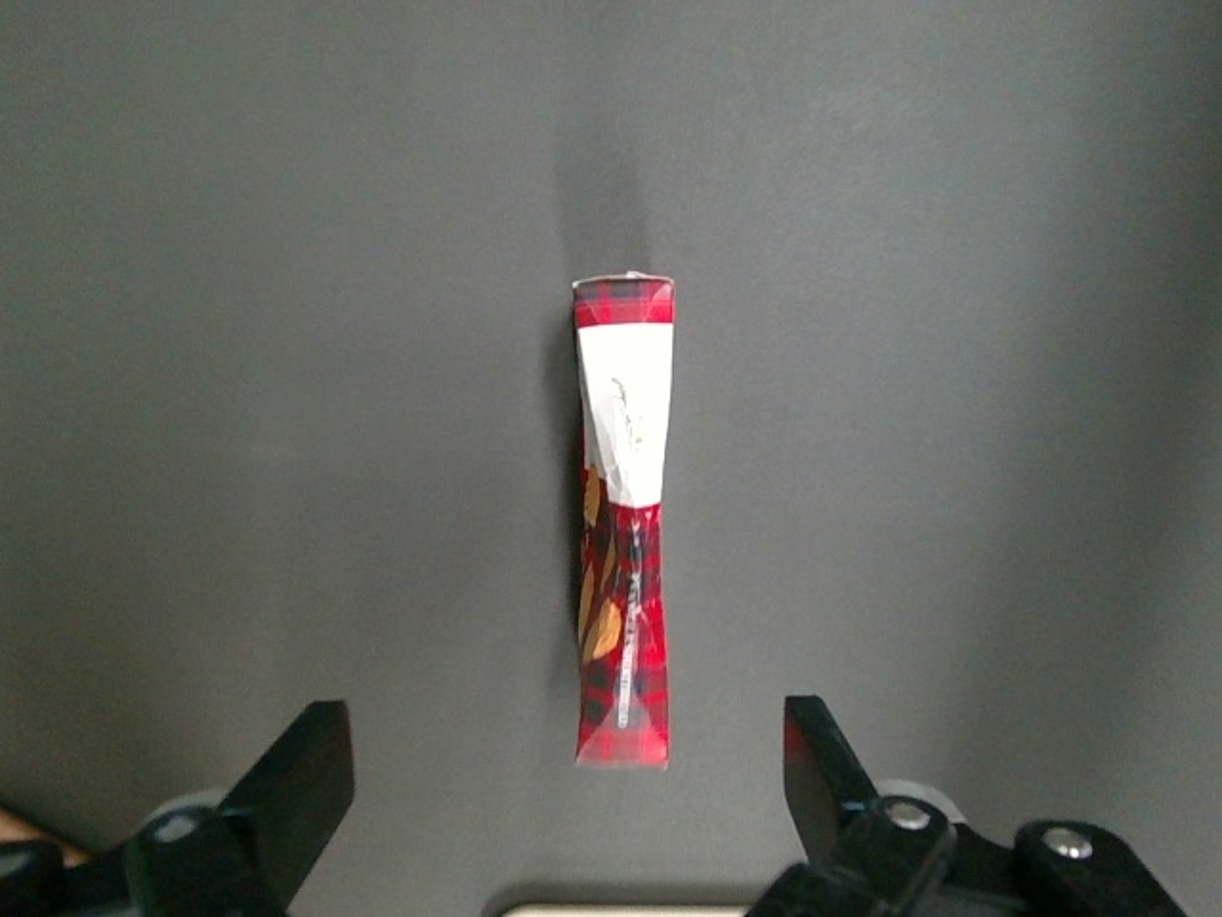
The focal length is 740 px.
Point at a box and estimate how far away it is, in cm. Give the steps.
Pixel: (625, 528)
Edges: (624, 276), (624, 765)
Apparent span = 765 - 276 = 489 px
Actual span: about 20.9 cm
Distance = focal length * actual span / apparent span = 740 * 20.9 / 489 = 31.6 cm
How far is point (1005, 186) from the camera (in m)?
0.382
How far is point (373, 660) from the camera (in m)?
0.425
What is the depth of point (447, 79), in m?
0.376
